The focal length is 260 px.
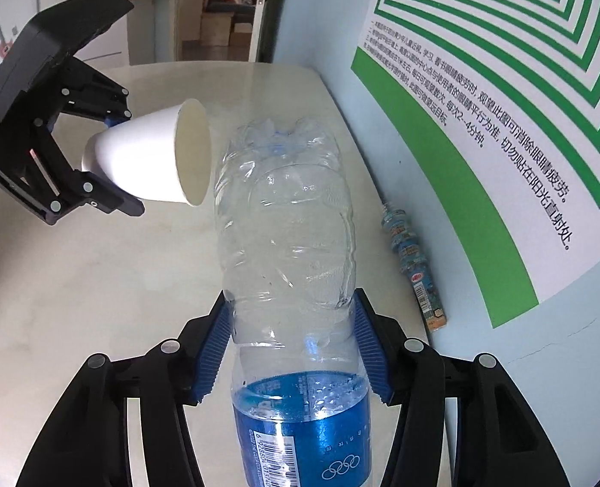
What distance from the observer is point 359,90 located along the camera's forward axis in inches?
15.58

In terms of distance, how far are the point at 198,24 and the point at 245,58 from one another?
2.973 ft

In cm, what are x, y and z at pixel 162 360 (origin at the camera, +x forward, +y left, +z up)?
(6.7, 4.1, -3.6)

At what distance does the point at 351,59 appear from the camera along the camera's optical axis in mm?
410

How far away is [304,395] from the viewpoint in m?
0.084

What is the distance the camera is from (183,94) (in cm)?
40.2

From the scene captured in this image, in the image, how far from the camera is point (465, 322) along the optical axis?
198 millimetres

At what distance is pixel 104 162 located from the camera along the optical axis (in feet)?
0.462

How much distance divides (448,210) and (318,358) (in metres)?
0.205

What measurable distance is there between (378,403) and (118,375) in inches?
8.19

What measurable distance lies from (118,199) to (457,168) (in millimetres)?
288

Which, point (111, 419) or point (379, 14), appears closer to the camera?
point (111, 419)

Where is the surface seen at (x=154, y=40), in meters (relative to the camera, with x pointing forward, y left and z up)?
(1.447, 1.204, 1.679)

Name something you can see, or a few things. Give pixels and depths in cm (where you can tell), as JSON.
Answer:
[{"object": "crushed clear plastic bottle", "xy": [288, 252]}, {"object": "cup", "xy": [151, 157], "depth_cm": 14.1}, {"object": "green-and-white poster", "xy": [502, 101]}, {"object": "open doorway", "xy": [223, 3]}, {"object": "long thin printed wrapper", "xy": [413, 269], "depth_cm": 25.7}]

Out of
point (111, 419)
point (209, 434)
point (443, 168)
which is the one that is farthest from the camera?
point (443, 168)

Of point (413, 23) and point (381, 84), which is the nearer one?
point (413, 23)

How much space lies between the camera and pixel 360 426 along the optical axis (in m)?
0.080

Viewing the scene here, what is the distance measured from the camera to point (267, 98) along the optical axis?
435 millimetres
